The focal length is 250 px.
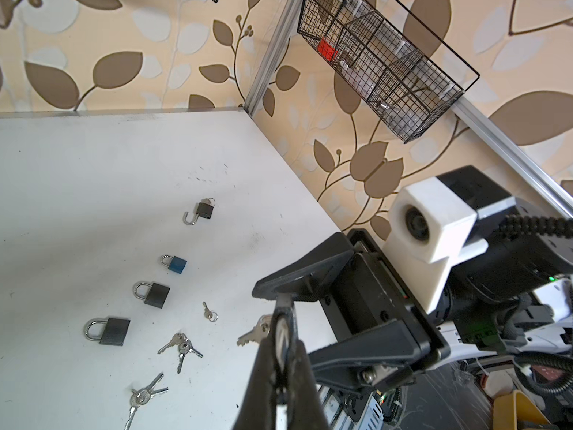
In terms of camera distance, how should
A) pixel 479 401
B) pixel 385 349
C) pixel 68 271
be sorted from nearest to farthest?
pixel 385 349 < pixel 68 271 < pixel 479 401

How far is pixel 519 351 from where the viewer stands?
9.89 inches

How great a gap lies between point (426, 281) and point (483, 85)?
0.568m

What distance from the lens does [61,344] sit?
1.034 ft

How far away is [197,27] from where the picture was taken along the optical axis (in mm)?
583

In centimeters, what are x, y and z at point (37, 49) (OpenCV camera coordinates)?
(-43.9, -27.2, 42.6)

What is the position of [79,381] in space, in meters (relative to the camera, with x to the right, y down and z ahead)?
(-0.261, 0.196, 0.305)

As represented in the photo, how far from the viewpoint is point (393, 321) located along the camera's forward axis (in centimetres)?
15.1

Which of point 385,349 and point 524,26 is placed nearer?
point 385,349

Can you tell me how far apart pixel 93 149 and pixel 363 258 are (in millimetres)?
564

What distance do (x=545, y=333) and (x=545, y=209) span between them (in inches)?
15.90

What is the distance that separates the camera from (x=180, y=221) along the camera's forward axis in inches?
19.58

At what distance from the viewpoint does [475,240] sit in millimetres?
126

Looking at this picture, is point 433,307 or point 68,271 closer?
point 433,307

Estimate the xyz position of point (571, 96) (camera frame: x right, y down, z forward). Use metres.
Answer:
(0.520, -0.203, 0.452)

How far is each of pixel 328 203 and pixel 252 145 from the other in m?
0.309

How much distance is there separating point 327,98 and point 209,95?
364 mm

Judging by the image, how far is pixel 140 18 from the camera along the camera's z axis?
19.44 inches

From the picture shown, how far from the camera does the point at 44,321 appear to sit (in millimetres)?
319

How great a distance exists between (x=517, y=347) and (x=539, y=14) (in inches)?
21.95

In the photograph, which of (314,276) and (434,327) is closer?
(434,327)

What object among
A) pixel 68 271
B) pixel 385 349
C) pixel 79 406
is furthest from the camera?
pixel 68 271

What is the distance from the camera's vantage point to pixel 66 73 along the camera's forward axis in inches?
18.78
